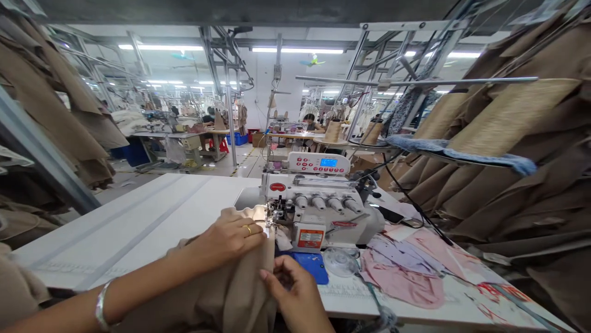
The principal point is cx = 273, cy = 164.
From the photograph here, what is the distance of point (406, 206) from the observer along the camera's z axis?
1.773ft

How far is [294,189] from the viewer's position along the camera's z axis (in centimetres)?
31.1

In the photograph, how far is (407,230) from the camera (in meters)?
0.41

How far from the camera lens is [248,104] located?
13.795ft

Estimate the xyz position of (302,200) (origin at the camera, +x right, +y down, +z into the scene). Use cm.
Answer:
(5.6, 9.3, 28.0)

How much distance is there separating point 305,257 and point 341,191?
0.731 feet

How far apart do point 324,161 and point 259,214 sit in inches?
9.02

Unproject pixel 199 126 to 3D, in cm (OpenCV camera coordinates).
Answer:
(-108.4, -74.8, 211.1)

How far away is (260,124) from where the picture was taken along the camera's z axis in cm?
421.7

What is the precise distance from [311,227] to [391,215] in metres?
0.85

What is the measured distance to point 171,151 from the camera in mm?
2004

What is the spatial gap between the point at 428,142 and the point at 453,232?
0.50 meters

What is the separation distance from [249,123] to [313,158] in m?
4.63

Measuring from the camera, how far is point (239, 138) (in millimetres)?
4477

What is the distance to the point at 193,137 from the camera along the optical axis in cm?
209.4

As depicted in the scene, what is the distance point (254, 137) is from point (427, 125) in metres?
4.24

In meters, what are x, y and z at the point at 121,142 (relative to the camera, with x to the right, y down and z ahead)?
(-0.855, -0.163, 0.813)

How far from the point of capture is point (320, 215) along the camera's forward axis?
32.3 cm
